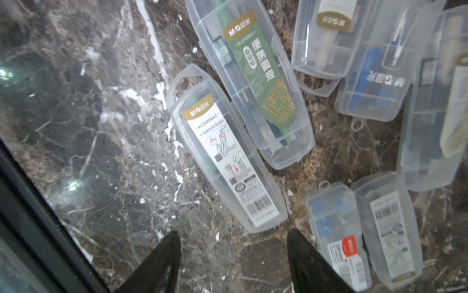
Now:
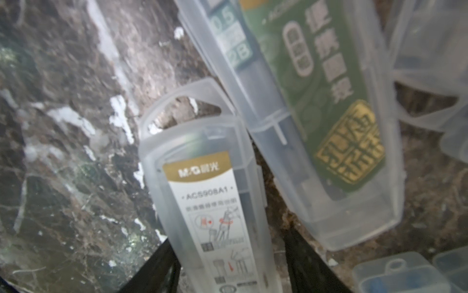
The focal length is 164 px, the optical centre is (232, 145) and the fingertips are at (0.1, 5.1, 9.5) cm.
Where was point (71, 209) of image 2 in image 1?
[121, 157]
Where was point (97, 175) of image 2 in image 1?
[142, 131]
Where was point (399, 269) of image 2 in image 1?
[327, 189]
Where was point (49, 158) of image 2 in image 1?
[114, 120]
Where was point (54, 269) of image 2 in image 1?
[100, 208]
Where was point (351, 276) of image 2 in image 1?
[304, 204]
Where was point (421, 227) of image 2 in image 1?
[339, 163]
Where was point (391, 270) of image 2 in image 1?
[322, 190]
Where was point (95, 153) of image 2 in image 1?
[143, 117]
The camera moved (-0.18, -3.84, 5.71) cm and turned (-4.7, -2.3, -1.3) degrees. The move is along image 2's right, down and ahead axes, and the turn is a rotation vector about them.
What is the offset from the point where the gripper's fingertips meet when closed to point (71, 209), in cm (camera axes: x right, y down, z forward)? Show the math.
Match in image 1: (121, 157)
Lens distortion: small
With the camera's turn undone = (121, 157) rotated by (4.7, 2.3, 1.3) degrees = (130, 141)
Shift in y = 141 − 209 = -68 px
Pixels from centre = 141 − 145 = -4 px
Depth = (focal length × move down − pixels from centre × move ahead) ÷ shift = (164 × (-3.84) − (-4) × 5.71) ÷ (-68) = (-629.76 − (-22.84)) ÷ (-68) = -606.92 ÷ (-68) = 8.9 cm
Right of the camera ≈ -8.8 cm
Down from the camera ≈ 3.2 cm
Offset = (right, down, depth) − fingertips = (-8.8, 3.2, 8.9) − (0.1, 5.1, 9.5) = (-8.9, -1.9, -0.6) cm
Between the fingers? no
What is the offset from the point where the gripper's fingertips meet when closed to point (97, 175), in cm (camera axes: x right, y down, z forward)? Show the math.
Match in image 1: (142, 131)
Lens distortion: small
With the camera's turn undone = (142, 131) rotated by (4.7, 2.3, 1.3) degrees = (150, 116)
Shift in y = 116 − 175 = -59 px
Pixels from centre = 116 − 145 = -29 px
Depth = (focal length × move down − pixels from centre × move ahead) ÷ shift = (164 × (-3.84) − (-29) × 5.71) ÷ (-59) = (-629.76 − (-165.59)) ÷ (-59) = -464.17 ÷ (-59) = 7.9 cm
Right of the camera = (x − centre x) × depth ÷ focal length = (97 − 232) × 7.9 ÷ 164 = -6.5 cm
Down from the camera = (y − centre y) × depth ÷ focal length = (175 − 145) × 7.9 ÷ 164 = 1.4 cm
Offset = (right, down, depth) − fingertips = (-6.5, 1.4, 7.9) − (0.1, 5.1, 9.5) = (-6.6, -3.7, -1.6) cm
Between the fingers? no
